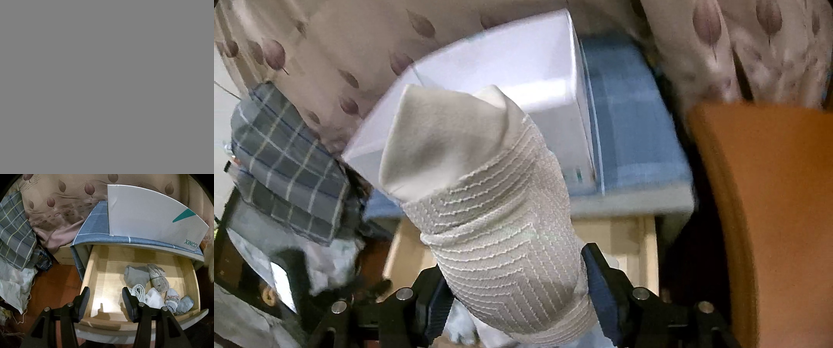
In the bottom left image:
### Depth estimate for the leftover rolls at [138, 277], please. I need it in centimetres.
23.7

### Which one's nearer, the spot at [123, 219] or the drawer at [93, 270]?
spot at [123, 219]

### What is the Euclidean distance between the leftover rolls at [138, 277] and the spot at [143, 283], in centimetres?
2.8

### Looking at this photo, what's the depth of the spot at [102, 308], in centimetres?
22.4

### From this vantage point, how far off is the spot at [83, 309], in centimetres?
8.1

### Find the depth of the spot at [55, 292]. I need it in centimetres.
56.9

